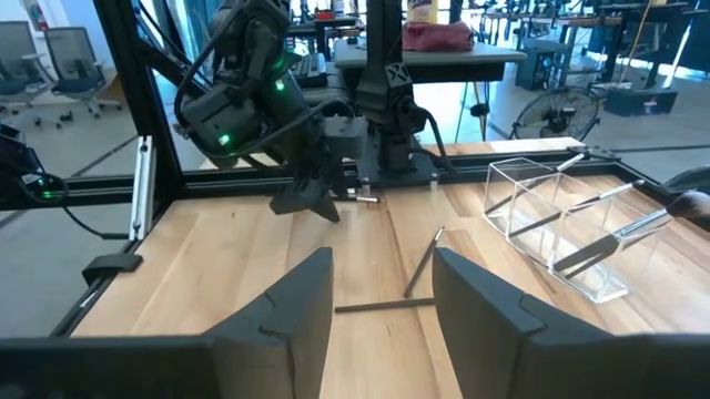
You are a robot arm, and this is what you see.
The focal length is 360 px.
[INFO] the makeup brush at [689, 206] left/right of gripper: right
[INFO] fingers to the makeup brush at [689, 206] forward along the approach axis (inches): 7.0
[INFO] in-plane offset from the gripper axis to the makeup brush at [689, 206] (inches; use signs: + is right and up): (10.6, -2.0)
